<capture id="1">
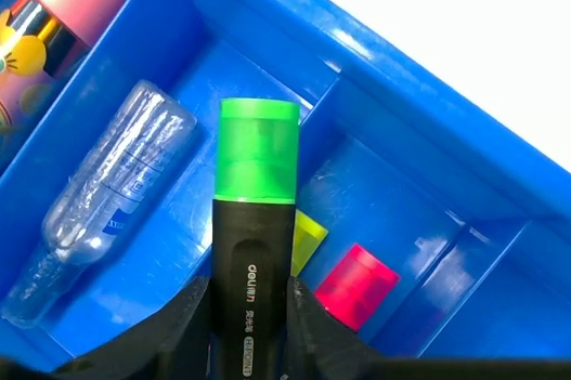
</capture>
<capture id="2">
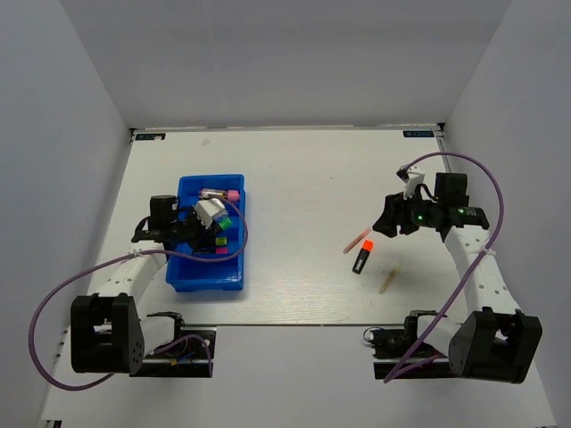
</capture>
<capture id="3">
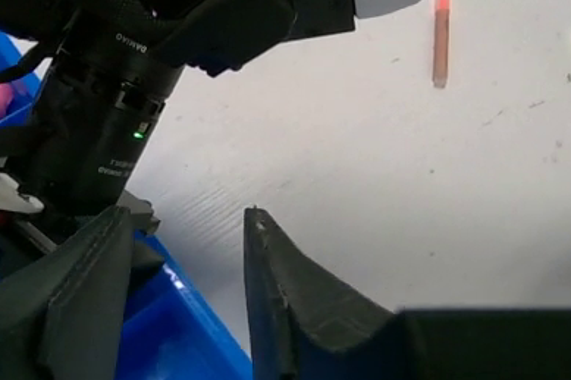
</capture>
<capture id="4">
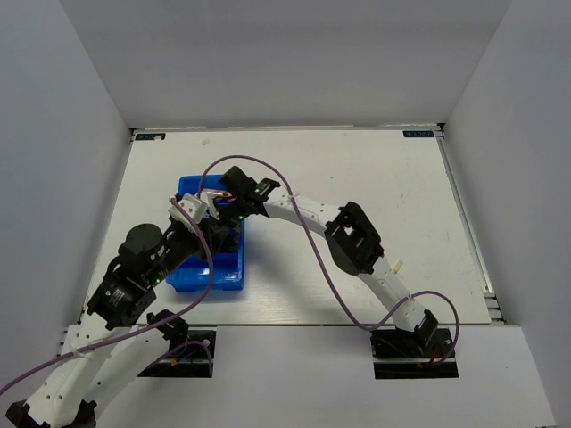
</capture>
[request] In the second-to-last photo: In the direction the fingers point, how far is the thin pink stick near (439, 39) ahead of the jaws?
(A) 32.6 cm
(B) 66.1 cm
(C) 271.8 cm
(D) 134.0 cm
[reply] (A) 32.6 cm
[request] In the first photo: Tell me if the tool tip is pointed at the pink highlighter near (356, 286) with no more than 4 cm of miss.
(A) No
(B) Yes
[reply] (A) No
